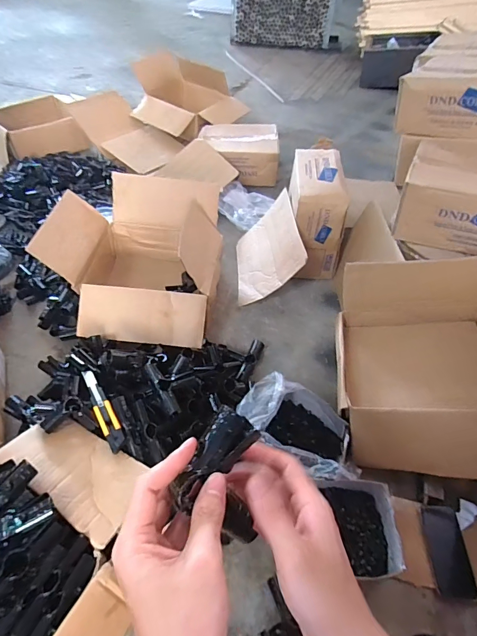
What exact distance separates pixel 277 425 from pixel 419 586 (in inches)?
14.43

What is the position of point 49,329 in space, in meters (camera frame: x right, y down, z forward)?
(-0.506, 0.031, 1.018)

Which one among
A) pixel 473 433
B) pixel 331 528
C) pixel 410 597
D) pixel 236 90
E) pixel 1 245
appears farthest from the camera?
pixel 236 90

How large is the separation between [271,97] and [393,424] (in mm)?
2311

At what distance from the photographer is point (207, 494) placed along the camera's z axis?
283 millimetres

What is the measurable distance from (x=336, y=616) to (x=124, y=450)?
0.521 metres

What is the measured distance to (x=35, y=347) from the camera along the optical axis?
3.277 feet

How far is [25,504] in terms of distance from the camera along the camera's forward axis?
58.3cm

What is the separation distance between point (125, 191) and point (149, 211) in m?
0.085

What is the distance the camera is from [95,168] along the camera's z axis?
5.032ft

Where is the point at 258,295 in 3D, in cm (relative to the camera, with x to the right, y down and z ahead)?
(5.9, -6.4, 110.0)

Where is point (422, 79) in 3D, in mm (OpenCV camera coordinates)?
(481, -622, 991)

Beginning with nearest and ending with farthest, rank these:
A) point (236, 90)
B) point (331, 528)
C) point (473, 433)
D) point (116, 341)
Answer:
point (331, 528) → point (473, 433) → point (116, 341) → point (236, 90)

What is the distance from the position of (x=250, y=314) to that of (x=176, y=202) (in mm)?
399

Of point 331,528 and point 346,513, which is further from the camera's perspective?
point 346,513

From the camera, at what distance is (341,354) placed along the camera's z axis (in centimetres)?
87.0

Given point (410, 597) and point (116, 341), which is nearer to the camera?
point (410, 597)

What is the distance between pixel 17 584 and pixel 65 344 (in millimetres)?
577

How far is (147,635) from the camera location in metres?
0.227

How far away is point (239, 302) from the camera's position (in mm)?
1133

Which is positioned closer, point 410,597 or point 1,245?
point 410,597

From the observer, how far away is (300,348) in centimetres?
105.8

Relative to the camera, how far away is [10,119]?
170.8 centimetres
